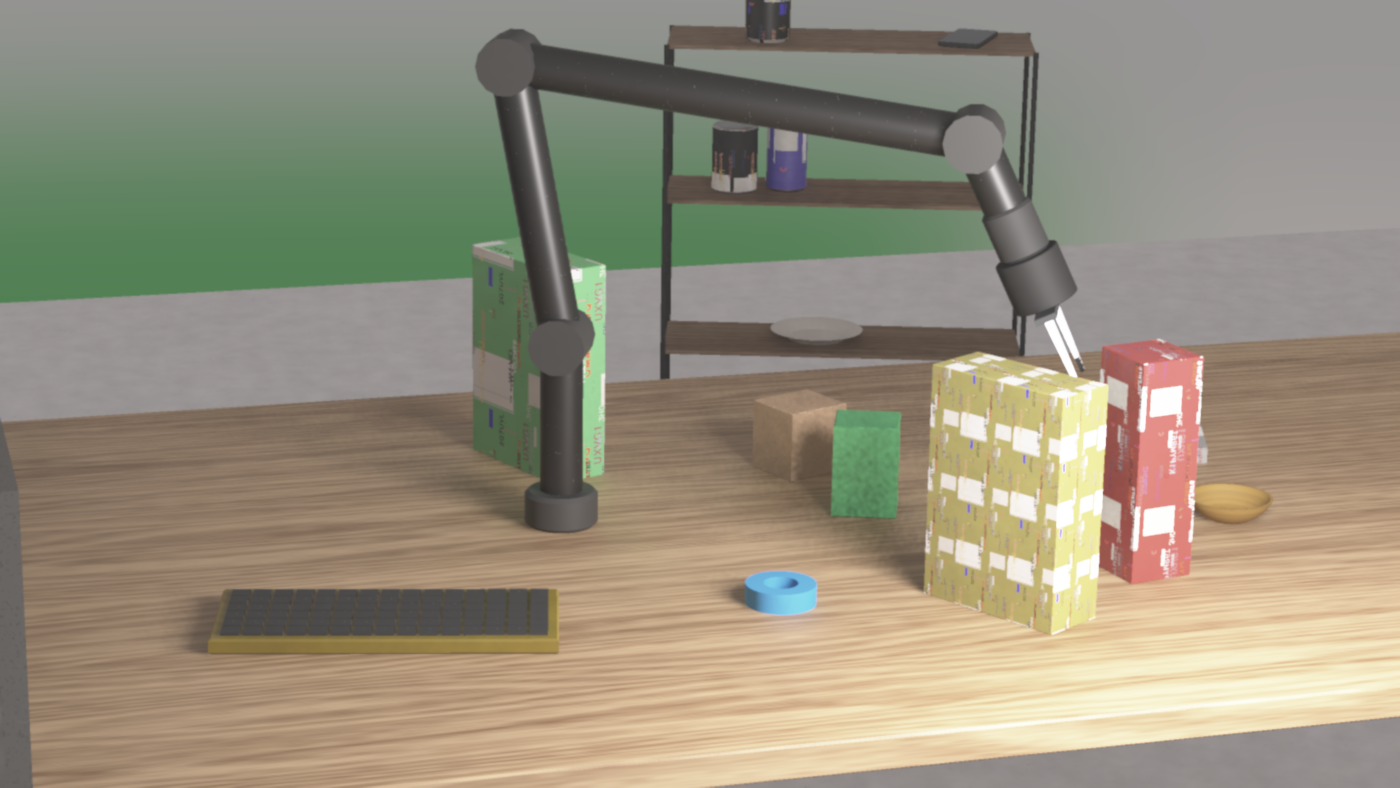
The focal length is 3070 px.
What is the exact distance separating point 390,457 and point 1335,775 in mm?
2004

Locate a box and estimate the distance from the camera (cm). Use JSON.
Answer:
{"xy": [1149, 459], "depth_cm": 281.8}

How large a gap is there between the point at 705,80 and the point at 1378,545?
2.605 feet

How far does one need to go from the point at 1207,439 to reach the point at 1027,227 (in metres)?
0.57

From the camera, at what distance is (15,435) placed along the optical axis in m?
3.24

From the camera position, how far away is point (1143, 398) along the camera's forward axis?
2796mm

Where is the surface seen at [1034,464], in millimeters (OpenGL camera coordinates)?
(293, -62, -2691)

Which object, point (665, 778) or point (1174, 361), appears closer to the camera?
point (665, 778)

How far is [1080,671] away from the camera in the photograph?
2632 mm

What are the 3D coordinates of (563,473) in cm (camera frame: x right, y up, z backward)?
(-13.1, -7.7, -295.5)

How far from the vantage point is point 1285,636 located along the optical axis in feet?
8.93

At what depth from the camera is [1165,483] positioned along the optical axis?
2.83 meters

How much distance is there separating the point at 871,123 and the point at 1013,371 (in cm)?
27.2

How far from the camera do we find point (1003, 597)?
2746 mm

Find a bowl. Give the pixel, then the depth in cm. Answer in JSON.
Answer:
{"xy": [1231, 502], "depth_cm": 306.4}

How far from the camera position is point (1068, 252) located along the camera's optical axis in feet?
25.83

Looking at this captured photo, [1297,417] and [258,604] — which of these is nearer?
[258,604]

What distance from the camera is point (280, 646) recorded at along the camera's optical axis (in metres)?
2.64
